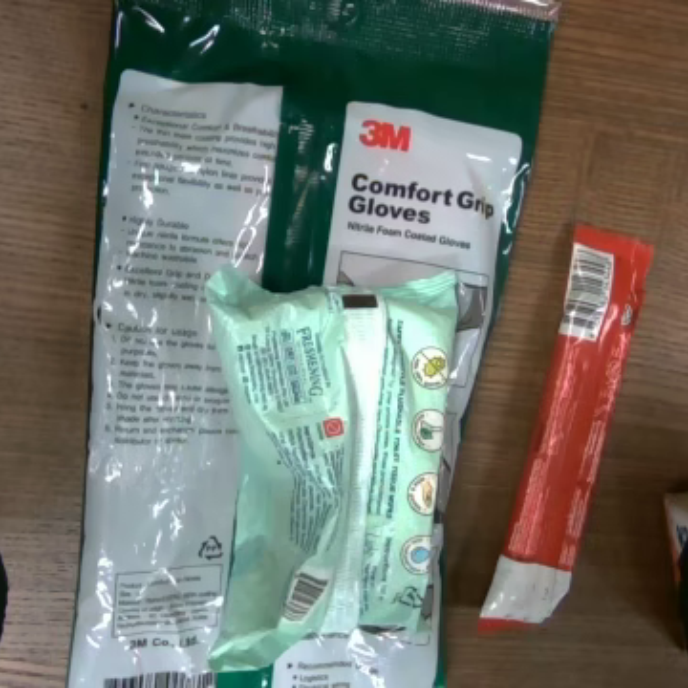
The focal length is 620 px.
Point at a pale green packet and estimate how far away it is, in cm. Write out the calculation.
Position in the image: (331, 350)
Opposite edges: (331, 287), (331, 631)
Size in the image = 631 - 287 = 344 px
Actual size ~ 10.9 cm
Depth = focal length * actual size / size in the image = 620 * 10.9 / 344 = 19.6 cm
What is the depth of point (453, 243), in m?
0.205
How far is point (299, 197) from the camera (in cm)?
19.7
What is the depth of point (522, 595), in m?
0.224
